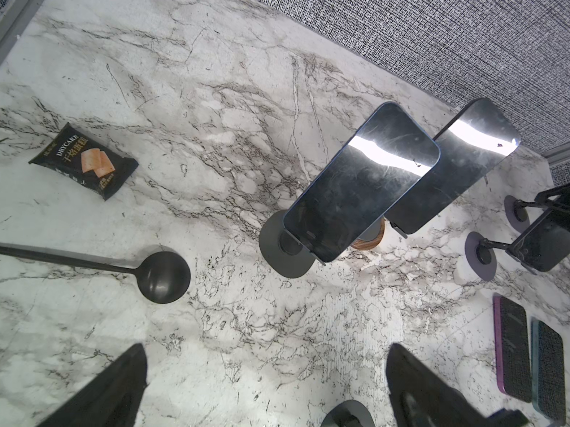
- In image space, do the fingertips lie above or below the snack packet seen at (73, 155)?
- below
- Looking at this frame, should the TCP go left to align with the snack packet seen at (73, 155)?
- yes
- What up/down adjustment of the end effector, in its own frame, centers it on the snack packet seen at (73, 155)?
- up: 3.2 centimetres
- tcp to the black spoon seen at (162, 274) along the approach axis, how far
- 12.7 centimetres
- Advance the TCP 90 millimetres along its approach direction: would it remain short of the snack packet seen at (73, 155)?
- yes
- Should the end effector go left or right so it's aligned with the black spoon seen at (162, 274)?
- left
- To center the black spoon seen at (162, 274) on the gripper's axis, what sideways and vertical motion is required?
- left: 9.8 centimetres / down: 6.6 centimetres
